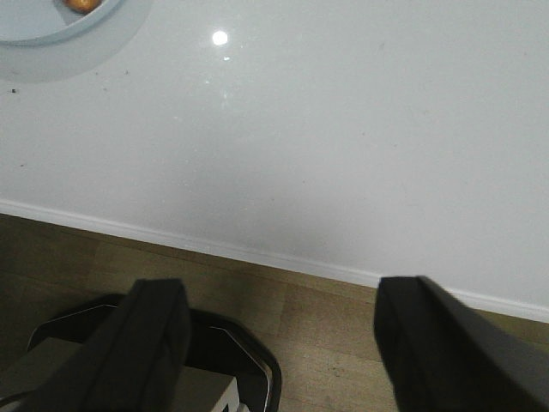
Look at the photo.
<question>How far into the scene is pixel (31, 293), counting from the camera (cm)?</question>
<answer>~107.2 centimeters</answer>
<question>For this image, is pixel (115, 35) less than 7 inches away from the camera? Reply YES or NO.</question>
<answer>NO</answer>
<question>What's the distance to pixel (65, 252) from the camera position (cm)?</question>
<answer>~108.8 centimeters</answer>
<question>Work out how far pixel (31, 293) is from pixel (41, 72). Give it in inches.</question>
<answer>~36.2 inches</answer>
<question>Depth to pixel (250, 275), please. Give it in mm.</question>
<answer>~1068 millimeters</answer>
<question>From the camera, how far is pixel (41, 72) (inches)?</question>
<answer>~13.1 inches</answer>
